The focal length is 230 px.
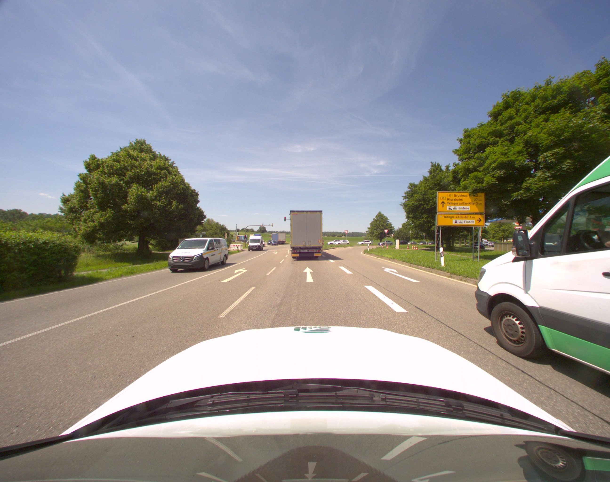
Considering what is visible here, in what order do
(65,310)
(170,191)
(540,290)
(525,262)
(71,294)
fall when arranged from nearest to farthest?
(540,290)
(525,262)
(65,310)
(71,294)
(170,191)

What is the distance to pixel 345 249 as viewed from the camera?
3781 cm

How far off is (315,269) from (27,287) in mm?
11072

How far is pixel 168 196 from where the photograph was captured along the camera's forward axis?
74.8ft

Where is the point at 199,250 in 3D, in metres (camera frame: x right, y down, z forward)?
(-6.07, 0.59, 12.63)

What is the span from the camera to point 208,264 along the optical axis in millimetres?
12857

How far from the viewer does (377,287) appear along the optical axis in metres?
7.48

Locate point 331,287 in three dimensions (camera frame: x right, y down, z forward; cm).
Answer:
(71, 156, 749)

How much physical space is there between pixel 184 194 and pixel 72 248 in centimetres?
1256

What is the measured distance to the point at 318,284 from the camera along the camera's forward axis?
8.10 m

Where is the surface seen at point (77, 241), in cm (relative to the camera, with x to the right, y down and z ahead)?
(-996, 7, 981)

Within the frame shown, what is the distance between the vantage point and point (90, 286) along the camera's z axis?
27.8 feet

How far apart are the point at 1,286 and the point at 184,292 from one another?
19.4 ft

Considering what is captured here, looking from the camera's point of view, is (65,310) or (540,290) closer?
(540,290)

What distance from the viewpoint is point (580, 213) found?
92.3 inches

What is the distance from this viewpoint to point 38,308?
5548mm

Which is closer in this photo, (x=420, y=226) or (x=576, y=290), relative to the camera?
(x=576, y=290)

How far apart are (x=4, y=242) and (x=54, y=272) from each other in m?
2.08

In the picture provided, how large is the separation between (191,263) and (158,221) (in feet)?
34.2

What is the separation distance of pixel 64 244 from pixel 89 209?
14430 millimetres

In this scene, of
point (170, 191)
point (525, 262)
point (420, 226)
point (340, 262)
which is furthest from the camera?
point (420, 226)

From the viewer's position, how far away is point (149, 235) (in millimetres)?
22596

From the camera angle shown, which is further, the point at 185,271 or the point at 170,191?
the point at 170,191
